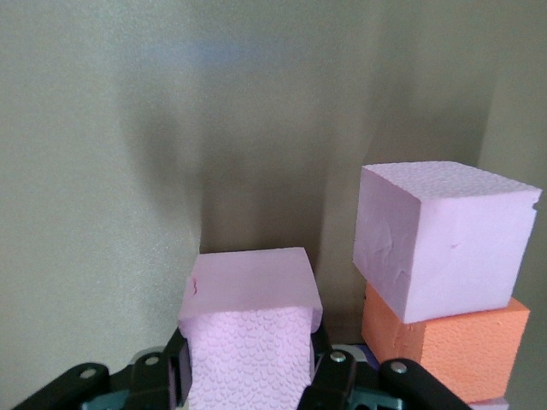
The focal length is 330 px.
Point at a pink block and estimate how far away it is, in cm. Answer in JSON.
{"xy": [248, 333], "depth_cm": 13.1}
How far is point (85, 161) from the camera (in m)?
0.16
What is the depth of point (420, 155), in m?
0.19
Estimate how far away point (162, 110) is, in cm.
16.0
